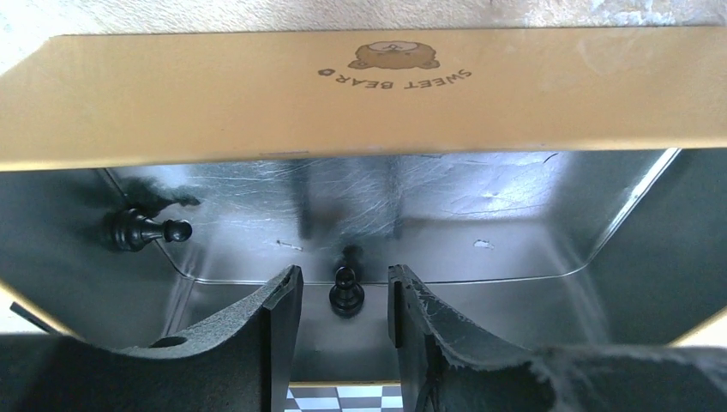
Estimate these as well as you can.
Along the viewing direction, how far away is the gold-rimmed tin? Tell me briefly.
=> Somewhere near 0.070 m.
Would a 0.03 m slot accommodate the upright black pawn widthwise? Yes or no?
=> yes
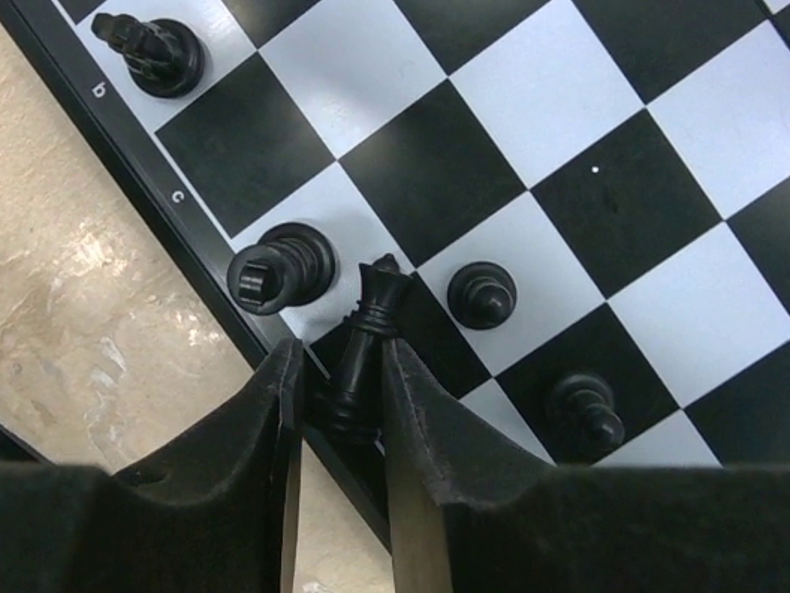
Along the viewing direction, how far away is the pawn? Tell me briefly.
=> Somewhere near 0.144 m.
Would a 0.03 m slot accommodate the pawn widthwise? Yes or no?
=> yes
